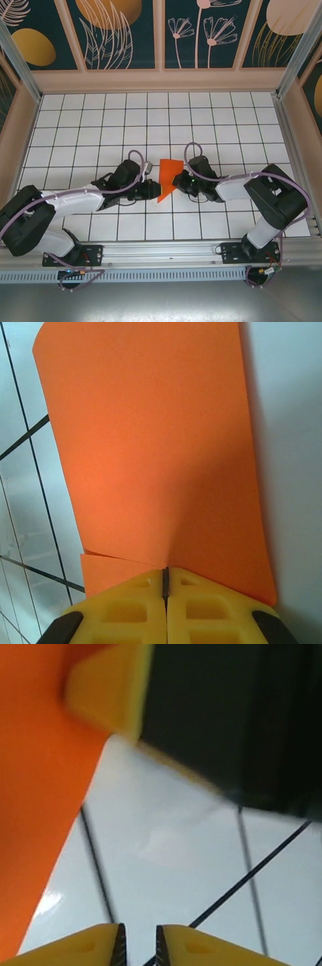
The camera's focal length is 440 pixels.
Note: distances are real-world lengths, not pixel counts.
measured distance the point at (278, 782) to the point at (66, 811): 7.3 centimeters
the point at (168, 894) or the point at (189, 664) in front: The point at (189, 664)
the point at (202, 907) depth from viewpoint: 21.8 centimeters
the point at (80, 796) camera range: 15.9 centimeters
estimated 3D distance, the point at (168, 894) to the point at (202, 907): 2.7 centimeters
camera-nearest of the point at (271, 869) and the point at (66, 811): The point at (66, 811)
